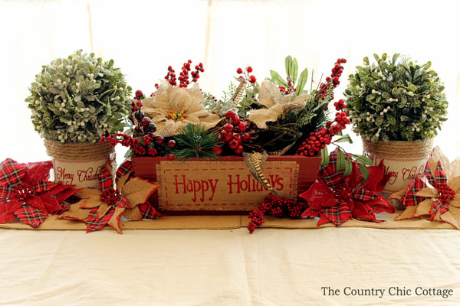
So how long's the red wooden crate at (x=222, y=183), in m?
Maybe 0.4 meters.
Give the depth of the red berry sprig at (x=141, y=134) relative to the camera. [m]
It's roughly 1.3 meters from the lens.
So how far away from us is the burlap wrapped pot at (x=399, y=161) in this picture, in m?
About 1.4 meters from the camera.
